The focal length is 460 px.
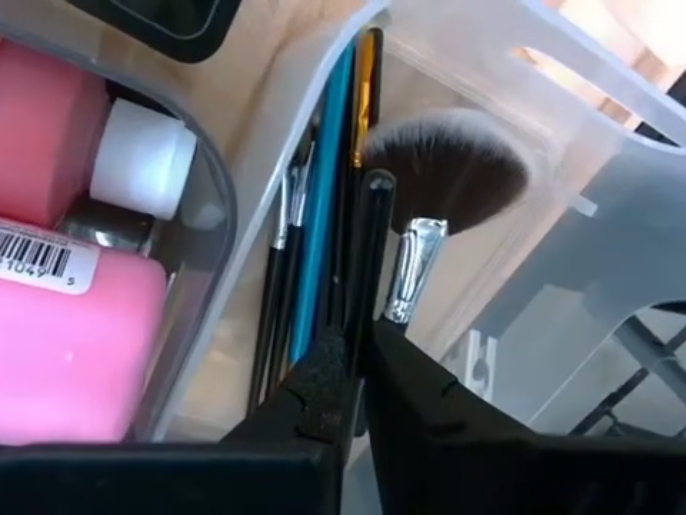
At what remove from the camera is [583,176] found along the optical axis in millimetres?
200

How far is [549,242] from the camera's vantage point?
0.690 feet

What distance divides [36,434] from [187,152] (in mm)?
71

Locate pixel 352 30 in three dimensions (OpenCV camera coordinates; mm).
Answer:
(1, -36, 73)

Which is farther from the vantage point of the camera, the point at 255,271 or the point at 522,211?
the point at 522,211

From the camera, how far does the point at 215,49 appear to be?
0.091 metres

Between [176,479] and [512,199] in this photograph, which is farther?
[512,199]

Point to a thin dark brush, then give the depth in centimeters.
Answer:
[373,243], 8.9 centimeters

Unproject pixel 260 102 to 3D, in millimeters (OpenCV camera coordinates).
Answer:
(-26, -49, 146)

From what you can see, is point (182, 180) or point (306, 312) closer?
point (182, 180)

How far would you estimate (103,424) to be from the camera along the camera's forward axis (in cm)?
9.5

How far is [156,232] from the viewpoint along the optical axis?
0.470 feet

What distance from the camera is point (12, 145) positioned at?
0.090 m

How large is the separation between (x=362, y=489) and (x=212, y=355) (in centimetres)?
10.1

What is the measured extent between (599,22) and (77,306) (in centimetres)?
18.8

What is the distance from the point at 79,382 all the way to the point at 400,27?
13.8 centimetres

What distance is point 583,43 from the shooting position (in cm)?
8.3

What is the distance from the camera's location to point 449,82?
0.163 meters
